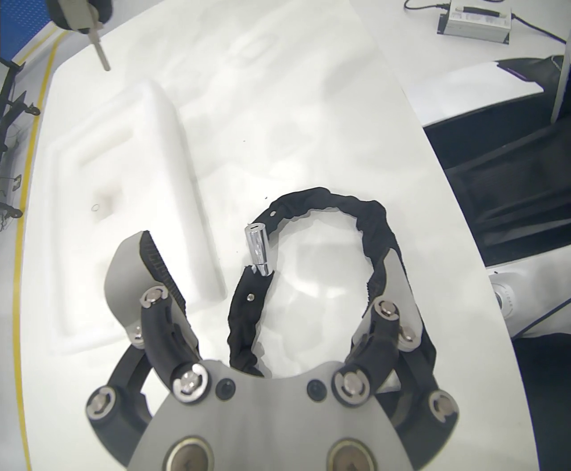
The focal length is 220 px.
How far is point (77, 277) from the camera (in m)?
0.240
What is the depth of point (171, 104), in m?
0.297
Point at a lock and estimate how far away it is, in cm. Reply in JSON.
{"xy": [371, 222], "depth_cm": 17.9}
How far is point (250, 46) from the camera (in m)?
0.295
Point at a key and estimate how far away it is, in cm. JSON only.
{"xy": [100, 48], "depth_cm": 19.7}
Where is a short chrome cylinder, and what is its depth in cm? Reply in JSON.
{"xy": [258, 248], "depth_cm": 19.1}
